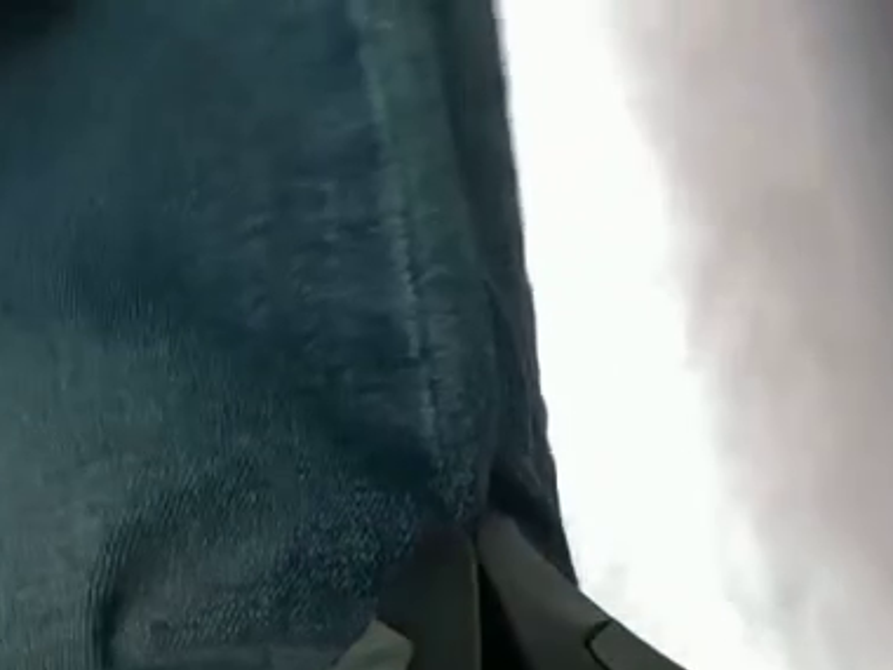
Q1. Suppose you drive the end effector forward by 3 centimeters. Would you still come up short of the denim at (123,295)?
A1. yes

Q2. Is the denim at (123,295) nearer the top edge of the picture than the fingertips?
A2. Yes.

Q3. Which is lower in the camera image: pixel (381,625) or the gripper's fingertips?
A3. Pixel (381,625).

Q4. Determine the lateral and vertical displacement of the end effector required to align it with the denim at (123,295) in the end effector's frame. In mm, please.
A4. 62 millimeters to the left, 28 millimeters up.

